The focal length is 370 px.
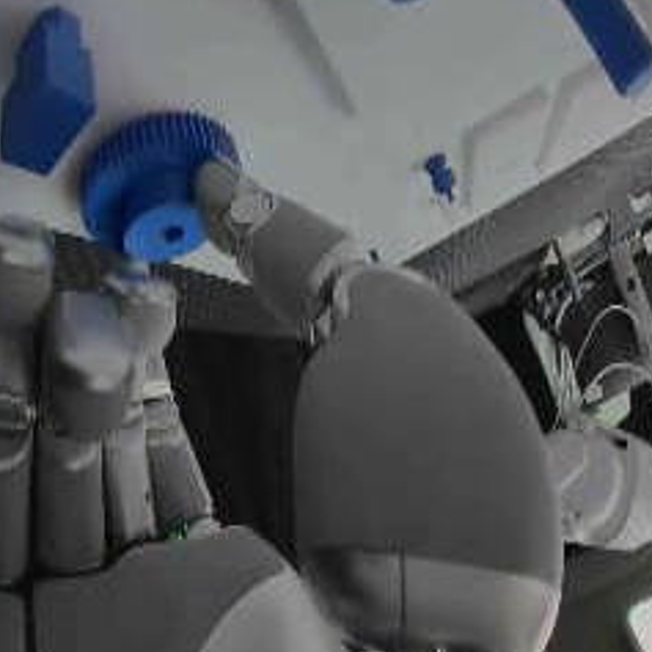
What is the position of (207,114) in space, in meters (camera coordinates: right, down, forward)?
(-0.036, -0.055, 0.108)

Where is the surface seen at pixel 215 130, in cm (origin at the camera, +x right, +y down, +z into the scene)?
(-3.3, -5.1, 11.0)

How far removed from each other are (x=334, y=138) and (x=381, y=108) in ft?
0.086

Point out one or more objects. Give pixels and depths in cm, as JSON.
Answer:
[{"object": "toothed blue gear", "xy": [152, 180], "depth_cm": 10.1}]

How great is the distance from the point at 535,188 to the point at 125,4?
1.219 ft

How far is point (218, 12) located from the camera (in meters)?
0.079

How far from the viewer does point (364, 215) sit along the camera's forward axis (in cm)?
23.5

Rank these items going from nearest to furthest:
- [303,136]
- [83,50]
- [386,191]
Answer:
[83,50] < [303,136] < [386,191]

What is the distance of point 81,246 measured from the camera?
5.67 inches

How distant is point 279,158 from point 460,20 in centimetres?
8.1

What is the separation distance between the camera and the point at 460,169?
0.228 metres

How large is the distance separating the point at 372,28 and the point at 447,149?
11.8 cm

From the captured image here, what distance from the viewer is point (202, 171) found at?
10.2 cm

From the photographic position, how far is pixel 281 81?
11.0 cm

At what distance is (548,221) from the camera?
50.8cm

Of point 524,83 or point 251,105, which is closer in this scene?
point 251,105

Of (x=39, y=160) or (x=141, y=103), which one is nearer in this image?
(x=39, y=160)

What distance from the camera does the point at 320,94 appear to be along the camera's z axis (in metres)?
0.123
